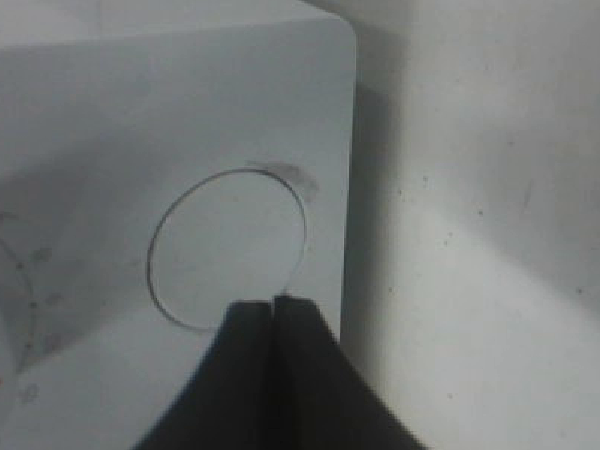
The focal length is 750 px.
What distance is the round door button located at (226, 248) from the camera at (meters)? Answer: Along the camera's viewing axis, the round door button located at (226, 248) is 0.154 m out.
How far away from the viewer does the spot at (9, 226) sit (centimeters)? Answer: Relative to the camera, the spot at (9, 226) sits at a depth of 12.8 cm.
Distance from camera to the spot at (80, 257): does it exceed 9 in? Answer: no
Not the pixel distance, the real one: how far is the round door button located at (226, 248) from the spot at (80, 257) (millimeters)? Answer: Taking depth into account, the round door button located at (226, 248) and the spot at (80, 257) are 30 mm apart.
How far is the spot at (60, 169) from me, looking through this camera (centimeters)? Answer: Measured from the camera, the spot at (60, 169) is 12.9 cm away.
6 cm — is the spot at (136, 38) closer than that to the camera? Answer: no
